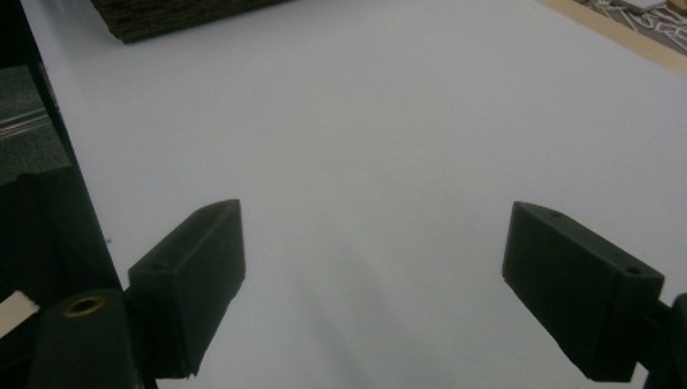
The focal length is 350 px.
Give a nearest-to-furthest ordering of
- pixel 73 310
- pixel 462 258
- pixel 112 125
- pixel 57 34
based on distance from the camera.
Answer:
pixel 73 310 → pixel 462 258 → pixel 112 125 → pixel 57 34

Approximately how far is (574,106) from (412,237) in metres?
0.206

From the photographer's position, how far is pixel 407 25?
0.367m

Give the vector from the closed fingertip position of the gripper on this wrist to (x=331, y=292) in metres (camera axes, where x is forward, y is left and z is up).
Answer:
(0.086, 0.015, -0.049)

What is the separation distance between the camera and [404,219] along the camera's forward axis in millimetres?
229

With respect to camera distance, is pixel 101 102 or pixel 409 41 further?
pixel 409 41

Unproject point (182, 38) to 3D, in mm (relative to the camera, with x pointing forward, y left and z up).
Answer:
(333, 153, 149)

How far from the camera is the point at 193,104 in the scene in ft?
0.925

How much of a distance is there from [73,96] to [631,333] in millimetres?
359

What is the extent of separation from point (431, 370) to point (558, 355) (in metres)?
0.069

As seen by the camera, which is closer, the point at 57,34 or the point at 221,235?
the point at 221,235

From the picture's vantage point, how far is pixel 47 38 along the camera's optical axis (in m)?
0.321

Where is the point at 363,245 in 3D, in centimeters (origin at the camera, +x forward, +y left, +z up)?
(21.7, -1.3, -3.1)

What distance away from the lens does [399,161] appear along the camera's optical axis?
0.258 meters

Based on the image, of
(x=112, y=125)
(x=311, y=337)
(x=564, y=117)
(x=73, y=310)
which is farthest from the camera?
(x=564, y=117)

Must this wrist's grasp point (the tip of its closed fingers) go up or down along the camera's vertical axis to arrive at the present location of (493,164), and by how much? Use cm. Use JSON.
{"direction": "up", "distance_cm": 2.9}

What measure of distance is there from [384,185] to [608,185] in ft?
0.538

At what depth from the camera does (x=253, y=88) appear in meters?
0.298

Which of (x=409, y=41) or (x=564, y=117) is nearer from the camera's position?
(x=564, y=117)

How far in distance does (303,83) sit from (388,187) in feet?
0.418

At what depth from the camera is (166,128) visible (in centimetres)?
26.5

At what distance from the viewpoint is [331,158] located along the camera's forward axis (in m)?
0.257

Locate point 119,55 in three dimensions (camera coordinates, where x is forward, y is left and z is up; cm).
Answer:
(31.2, 20.0, 12.4)

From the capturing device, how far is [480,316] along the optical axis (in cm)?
19.5

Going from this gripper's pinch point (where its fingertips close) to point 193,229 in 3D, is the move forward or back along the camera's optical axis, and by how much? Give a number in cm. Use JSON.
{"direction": "back", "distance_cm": 3.3}

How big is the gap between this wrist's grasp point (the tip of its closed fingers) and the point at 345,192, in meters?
0.127

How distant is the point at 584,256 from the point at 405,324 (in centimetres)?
13.2
